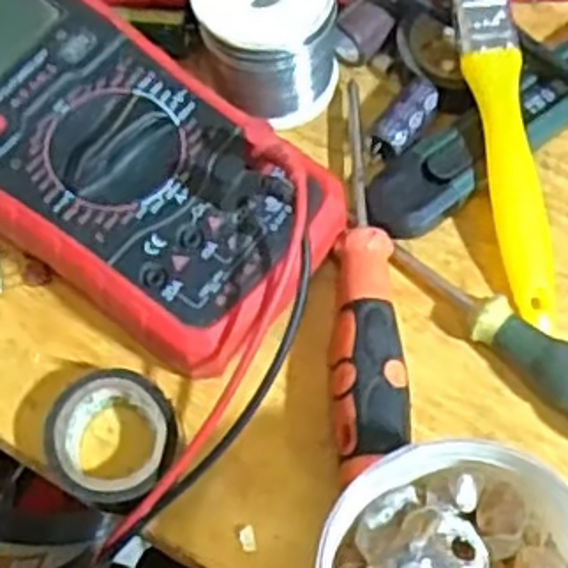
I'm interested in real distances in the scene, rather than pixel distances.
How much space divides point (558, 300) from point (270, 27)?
0.149m

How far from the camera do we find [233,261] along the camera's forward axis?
1.134ft

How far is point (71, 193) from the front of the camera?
1.158ft

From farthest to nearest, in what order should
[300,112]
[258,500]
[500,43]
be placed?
[300,112], [500,43], [258,500]

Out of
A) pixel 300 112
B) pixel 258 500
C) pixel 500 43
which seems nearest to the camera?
pixel 258 500

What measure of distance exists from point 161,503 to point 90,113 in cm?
14.0

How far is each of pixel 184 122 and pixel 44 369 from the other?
0.104m

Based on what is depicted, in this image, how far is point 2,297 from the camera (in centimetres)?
38.6

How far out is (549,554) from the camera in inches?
12.10

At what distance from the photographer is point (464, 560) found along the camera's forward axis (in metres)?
0.294

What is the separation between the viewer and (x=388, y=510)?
0.312m

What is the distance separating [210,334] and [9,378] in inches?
3.40

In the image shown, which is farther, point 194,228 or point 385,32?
point 385,32

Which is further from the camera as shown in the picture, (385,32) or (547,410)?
(385,32)

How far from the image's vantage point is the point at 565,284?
372 mm

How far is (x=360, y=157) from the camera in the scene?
396 mm

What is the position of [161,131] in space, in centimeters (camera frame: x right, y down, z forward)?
(-4.3, -5.4, 36.4)

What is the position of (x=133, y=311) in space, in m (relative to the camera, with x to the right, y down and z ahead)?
(-0.051, 0.010, 0.341)

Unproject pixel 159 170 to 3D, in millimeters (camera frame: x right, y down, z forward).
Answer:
(-43, -39, 359)

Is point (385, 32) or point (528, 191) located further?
point (385, 32)

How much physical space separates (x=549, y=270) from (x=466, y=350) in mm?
43

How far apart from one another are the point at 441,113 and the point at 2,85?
0.164 m

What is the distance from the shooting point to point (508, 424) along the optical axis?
0.348 metres
